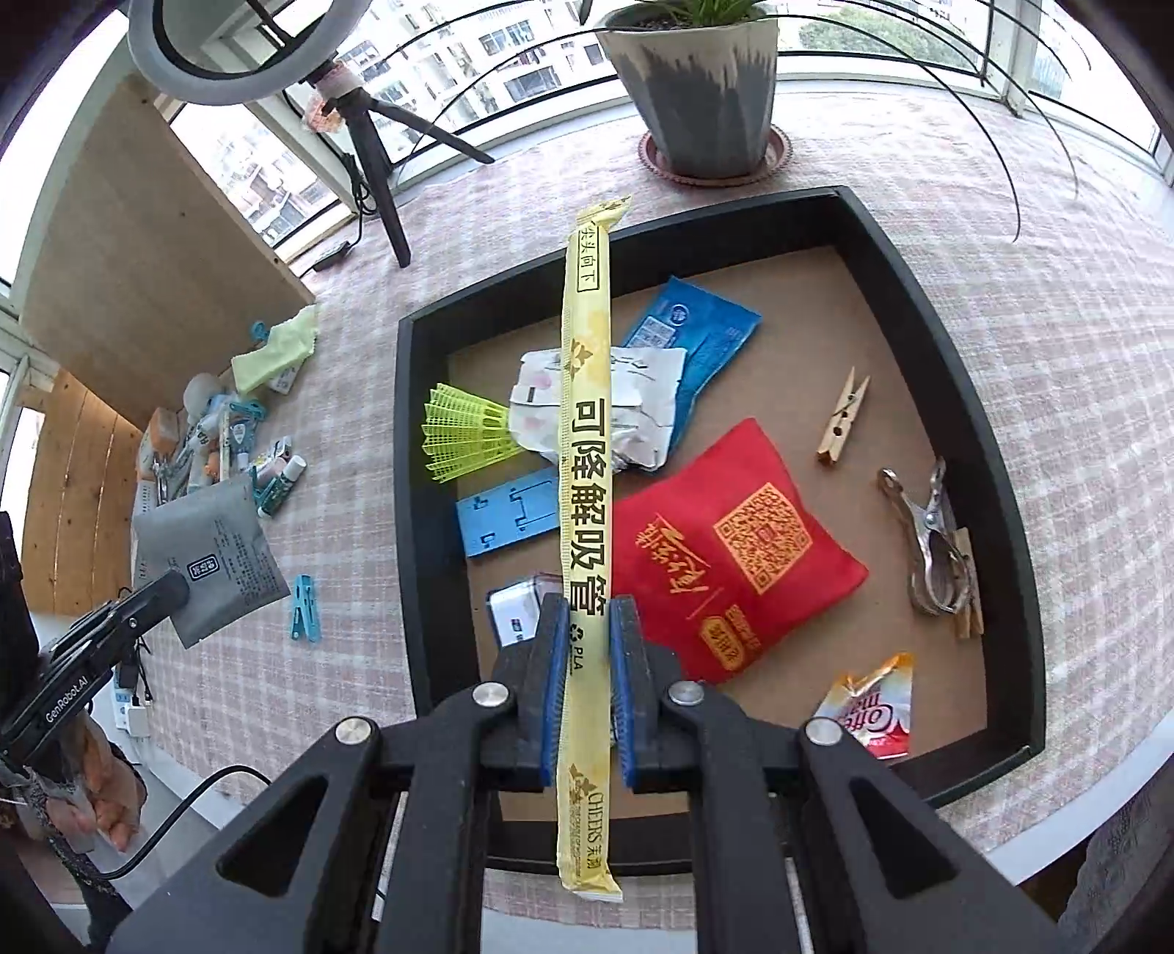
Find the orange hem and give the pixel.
not found
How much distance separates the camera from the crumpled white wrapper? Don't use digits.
twenty-four centimetres
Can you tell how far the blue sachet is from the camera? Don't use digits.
twenty-five centimetres
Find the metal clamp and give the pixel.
(x=927, y=542)
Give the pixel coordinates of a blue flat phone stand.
(x=506, y=516)
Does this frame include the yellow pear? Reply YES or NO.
NO
